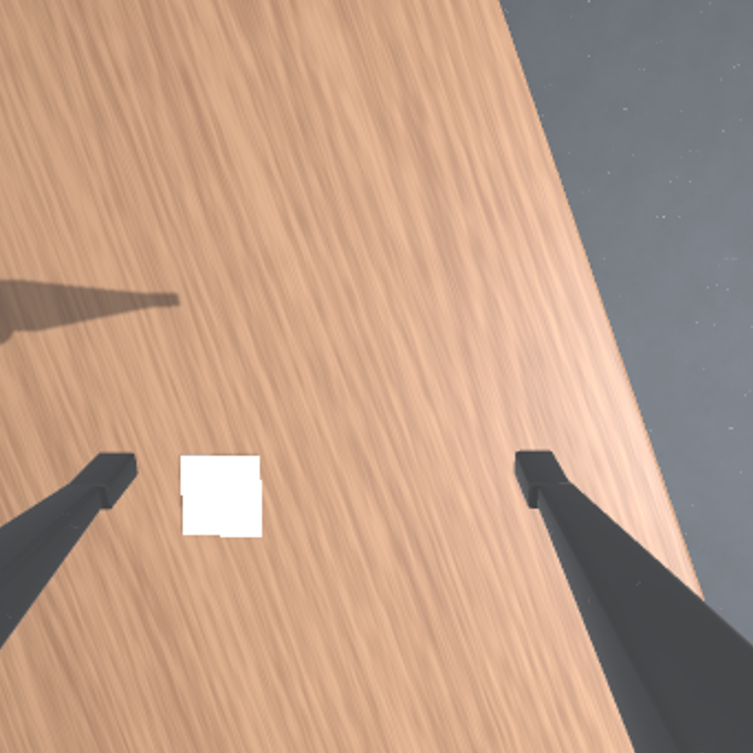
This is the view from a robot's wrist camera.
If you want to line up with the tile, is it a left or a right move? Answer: left
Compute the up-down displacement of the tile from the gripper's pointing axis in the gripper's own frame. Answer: down: 13.1 cm
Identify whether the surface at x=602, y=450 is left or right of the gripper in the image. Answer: right
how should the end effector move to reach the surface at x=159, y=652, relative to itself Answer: left: 13.5 cm, down: 23.9 cm, forward: 16.7 cm
